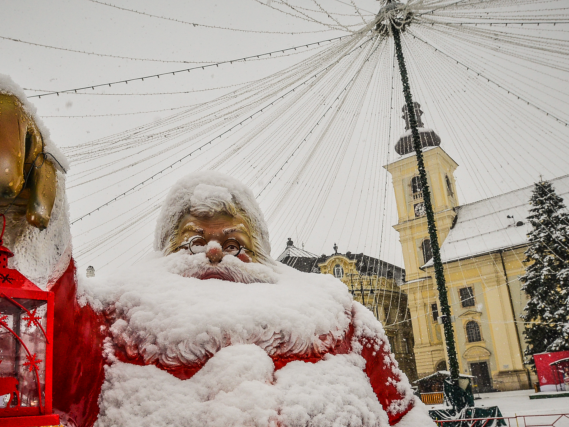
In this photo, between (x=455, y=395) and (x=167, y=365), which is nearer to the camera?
(x=167, y=365)

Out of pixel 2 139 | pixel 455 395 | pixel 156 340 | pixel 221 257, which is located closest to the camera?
pixel 2 139

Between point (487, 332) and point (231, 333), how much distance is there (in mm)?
31722

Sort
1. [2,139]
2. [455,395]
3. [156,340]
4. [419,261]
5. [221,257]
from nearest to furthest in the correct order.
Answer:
[2,139]
[156,340]
[221,257]
[455,395]
[419,261]

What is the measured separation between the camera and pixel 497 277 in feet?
98.9

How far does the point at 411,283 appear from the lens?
31299 millimetres

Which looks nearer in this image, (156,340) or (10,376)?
(10,376)

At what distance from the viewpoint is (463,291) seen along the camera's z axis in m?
31.1

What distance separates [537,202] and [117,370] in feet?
91.7

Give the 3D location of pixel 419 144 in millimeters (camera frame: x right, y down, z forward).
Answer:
(3035, -1492, 11038)

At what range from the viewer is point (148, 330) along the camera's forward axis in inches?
52.3

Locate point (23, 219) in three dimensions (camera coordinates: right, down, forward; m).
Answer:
(-0.73, 0.02, 1.21)

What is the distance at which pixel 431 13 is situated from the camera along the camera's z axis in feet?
33.5

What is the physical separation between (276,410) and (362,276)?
33122 mm

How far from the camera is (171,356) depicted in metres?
1.30

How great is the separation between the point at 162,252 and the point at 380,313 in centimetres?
3196

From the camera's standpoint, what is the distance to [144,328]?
1.33m

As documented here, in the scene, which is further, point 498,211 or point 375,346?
point 498,211

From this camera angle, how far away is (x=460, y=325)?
3018cm

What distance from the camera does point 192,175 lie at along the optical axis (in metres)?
1.83

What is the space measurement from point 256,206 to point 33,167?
93 centimetres

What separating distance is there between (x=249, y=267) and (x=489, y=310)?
31457 millimetres

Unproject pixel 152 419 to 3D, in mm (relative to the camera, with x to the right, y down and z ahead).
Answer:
(-364, 566, 1165)
